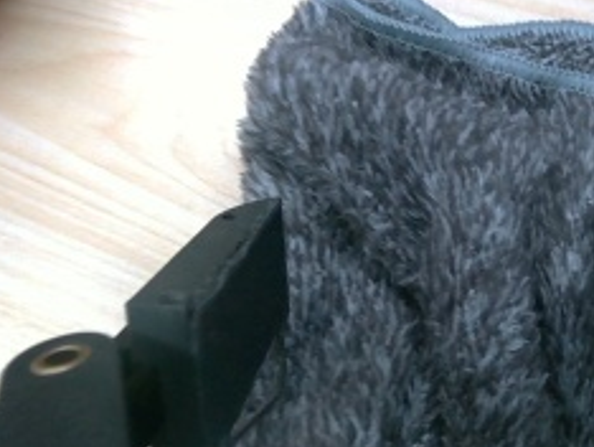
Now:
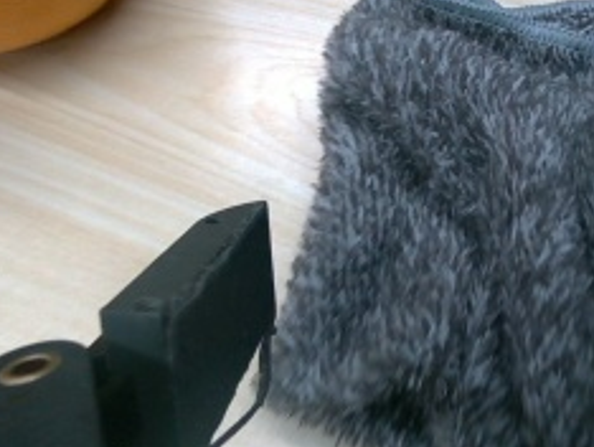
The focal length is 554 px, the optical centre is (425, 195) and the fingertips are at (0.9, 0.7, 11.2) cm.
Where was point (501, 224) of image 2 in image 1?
[442, 310]
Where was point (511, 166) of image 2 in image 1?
[455, 238]
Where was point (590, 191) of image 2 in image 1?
[548, 263]
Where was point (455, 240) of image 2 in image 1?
[394, 312]
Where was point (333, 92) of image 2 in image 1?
[253, 136]
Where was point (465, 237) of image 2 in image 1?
[407, 308]
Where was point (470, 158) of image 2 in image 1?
[410, 220]
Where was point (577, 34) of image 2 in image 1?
[538, 65]
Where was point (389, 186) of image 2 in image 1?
[318, 249]
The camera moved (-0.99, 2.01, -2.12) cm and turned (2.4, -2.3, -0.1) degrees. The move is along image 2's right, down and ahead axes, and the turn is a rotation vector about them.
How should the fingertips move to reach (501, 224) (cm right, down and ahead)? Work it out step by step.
Same point in image 1: (442, 310)
Lens distortion: small
With the camera's turn undone = (442, 310) rotated by (-2.4, 2.3, 0.1) degrees = (464, 335)
Disparity in y = 335 − 224 = 111 px
Pixels from centre = 335 − 195 = 140 px
Depth = (focal length × move down − pixels from centre × move ahead) / disparity = (554 × 2.01 − 140 × (-2.12)) / 111 = (1113.54 − (-296.8)) / 111 = 1410.34 / 111 = 12.7 cm
Right of the camera = (x − centre x) × depth / focal length = (501 − 425) × 12.7 / 554 = 1.7 cm
Down from the camera = (y − centre y) × depth / focal length = (224 − 195) × 12.7 / 554 = 0.7 cm
From the fingertips = (right, down, depth) − fingertips = (1.7, 0.7, 12.7) − (0.9, 0.7, 11.2) = (0.8, 0.0, 1.5) cm
Between the fingers? maybe
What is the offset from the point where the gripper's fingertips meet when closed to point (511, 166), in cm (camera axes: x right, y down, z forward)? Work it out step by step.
Same point in image 1: (455, 238)
Lens distortion: small
With the camera's turn undone = (455, 238) rotated by (-2.4, 2.3, 0.1) degrees = (477, 262)
Disparity in y = 262 − 166 = 96 px
Pixels from centre = 262 − 195 = 67 px
Depth = (focal length × move down − pixels from centre × move ahead) / disparity = (554 × 2.01 − 67 × (-2.12)) / 96 = (1113.54 − (-142.04)) / 96 = 1255.58 / 96 = 13.1 cm
Right of the camera = (x − centre x) × depth / focal length = (511 − 425) × 13.1 / 554 = 2.0 cm
Down from the camera = (y − centre y) × depth / focal length = (166 − 195) × 13.1 / 554 = -0.7 cm
From the fingertips = (right, down, depth) − fingertips = (2.0, -0.7, 13.1) − (0.9, 0.7, 11.2) = (1.1, -1.4, 1.9) cm
Between the fingers? no
